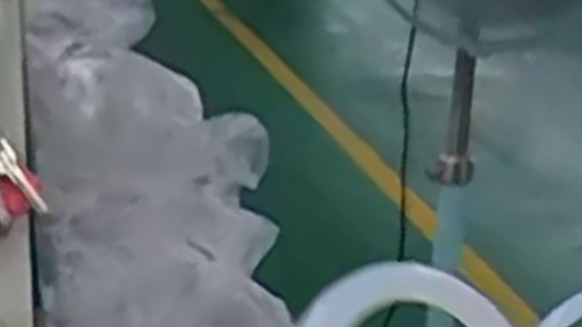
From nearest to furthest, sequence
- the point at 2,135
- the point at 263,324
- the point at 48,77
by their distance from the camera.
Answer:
the point at 2,135, the point at 263,324, the point at 48,77

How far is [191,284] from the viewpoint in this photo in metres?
1.597

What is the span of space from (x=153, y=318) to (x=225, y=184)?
1.225 feet

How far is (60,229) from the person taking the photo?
1655 mm

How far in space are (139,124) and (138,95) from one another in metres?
0.048

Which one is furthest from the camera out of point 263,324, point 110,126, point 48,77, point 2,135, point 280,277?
point 280,277

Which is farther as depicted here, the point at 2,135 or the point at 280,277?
the point at 280,277

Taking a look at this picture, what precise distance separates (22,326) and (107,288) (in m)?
0.839

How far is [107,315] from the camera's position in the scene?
166.7 cm

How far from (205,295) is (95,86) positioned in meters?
0.543

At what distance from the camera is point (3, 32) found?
75.4 cm

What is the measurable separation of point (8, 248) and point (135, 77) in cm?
122.2

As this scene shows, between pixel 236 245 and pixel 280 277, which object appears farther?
pixel 280 277

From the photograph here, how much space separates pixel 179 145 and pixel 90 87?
0.175 meters

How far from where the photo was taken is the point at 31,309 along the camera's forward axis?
82.5 centimetres

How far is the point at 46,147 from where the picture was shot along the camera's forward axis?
1.913 meters

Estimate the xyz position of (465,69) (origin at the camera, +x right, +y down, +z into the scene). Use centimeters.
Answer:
(24.9, -13.5, 167.2)

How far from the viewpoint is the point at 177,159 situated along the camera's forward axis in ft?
6.528

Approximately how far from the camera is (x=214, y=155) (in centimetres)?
192.3

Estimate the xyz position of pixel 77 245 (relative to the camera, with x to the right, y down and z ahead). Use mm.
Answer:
(-293, 113, 1658)

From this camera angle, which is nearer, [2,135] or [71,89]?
[2,135]

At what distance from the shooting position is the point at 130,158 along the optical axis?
2.029 m

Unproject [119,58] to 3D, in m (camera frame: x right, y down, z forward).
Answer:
(-0.291, -0.179, 2.069)
